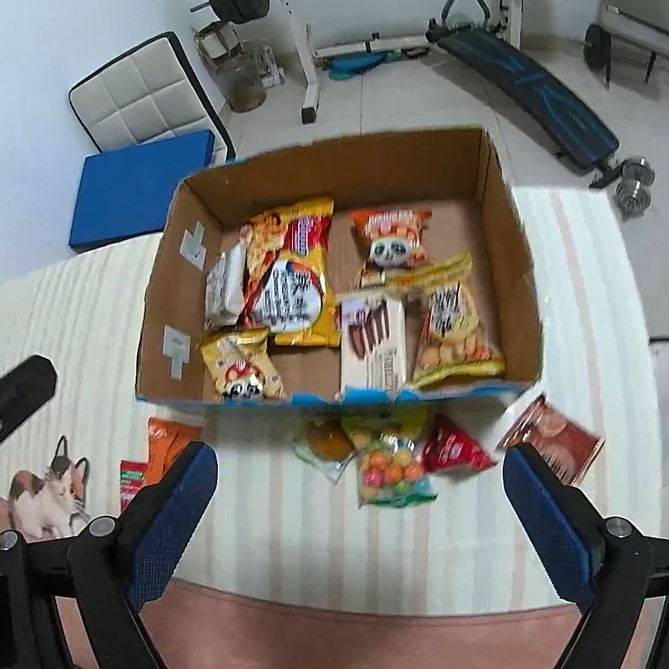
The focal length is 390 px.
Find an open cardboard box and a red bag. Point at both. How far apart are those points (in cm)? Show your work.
Open cardboard box: at (511, 265), depth ≈ 30.9 cm
Red bag: at (452, 449), depth ≈ 31.3 cm
Offset across the image ≈ 16.5 cm
Depth offset = 31.3 - 30.9 = 0.4 cm
Straight-line distance = √(offset across the image² + depth offset²) = √(16.5² + 0.4²) = 16.5 cm
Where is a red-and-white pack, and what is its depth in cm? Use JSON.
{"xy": [132, 477], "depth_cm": 38.8}
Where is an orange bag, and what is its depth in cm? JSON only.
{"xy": [165, 437], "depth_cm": 37.7}
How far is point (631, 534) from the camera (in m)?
0.061
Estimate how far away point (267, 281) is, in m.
0.380
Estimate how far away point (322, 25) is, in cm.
144.7
